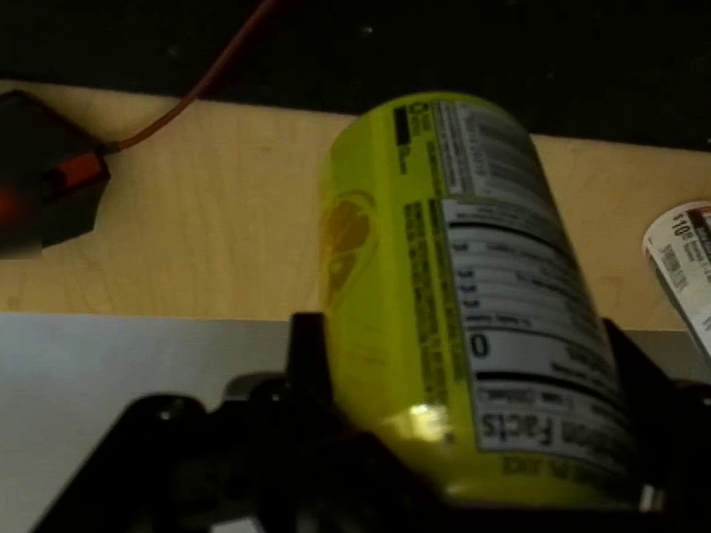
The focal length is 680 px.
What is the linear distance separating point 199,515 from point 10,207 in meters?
0.196

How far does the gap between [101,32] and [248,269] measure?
0.128m

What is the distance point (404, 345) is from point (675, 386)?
0.055 meters

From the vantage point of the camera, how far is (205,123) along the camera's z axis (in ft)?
0.904

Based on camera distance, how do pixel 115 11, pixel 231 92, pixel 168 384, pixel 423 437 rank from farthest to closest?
pixel 168 384 → pixel 231 92 → pixel 115 11 → pixel 423 437

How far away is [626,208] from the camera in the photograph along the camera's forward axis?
0.321 m

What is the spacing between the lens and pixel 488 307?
12.0 centimetres

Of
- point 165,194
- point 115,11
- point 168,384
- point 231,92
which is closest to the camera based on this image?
point 115,11

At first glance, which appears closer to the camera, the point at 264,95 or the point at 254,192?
the point at 264,95

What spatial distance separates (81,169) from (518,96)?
176 millimetres

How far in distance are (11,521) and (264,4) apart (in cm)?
56.7

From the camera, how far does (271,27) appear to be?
24.9 cm

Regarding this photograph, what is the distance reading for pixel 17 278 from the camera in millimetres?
325

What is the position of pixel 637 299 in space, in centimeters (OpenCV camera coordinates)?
(14.8, 1.8, 36.3)

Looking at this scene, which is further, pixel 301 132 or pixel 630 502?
pixel 301 132

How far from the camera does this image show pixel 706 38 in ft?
0.861

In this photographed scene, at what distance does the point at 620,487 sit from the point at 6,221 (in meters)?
0.243

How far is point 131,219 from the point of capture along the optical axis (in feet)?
1.003

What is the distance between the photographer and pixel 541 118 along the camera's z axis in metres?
0.282

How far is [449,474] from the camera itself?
10.4cm

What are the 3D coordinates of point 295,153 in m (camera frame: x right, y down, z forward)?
(-0.026, -0.048, 0.288)

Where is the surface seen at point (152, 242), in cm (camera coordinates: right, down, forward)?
(-9.5, -1.1, 31.5)

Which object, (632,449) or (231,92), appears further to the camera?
(231,92)
